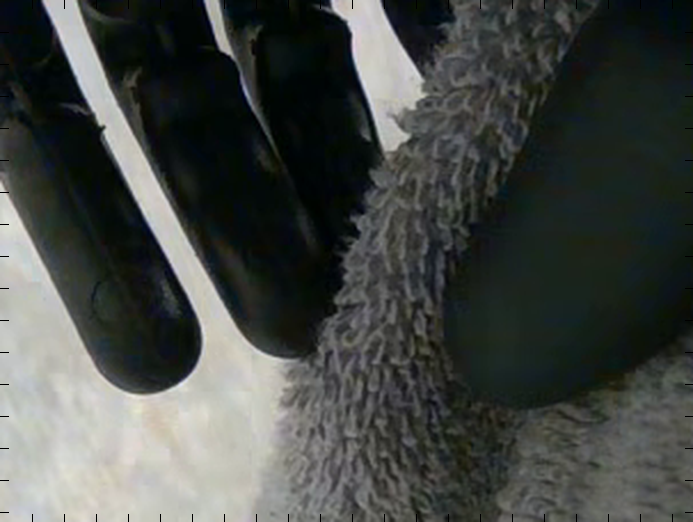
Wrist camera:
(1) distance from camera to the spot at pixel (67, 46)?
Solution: 23.9 inches
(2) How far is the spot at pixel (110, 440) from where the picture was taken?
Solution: 23.4 inches
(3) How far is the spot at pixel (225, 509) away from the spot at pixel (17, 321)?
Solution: 7.3 inches
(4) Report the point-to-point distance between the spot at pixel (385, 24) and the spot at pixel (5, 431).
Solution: 15.2 inches
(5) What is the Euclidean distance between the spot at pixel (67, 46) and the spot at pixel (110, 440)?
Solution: 10.1 inches
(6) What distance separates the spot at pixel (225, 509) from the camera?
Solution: 24.2 inches
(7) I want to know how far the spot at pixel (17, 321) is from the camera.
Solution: 23.0 inches
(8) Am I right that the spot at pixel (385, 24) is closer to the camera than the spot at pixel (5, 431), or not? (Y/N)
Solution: N
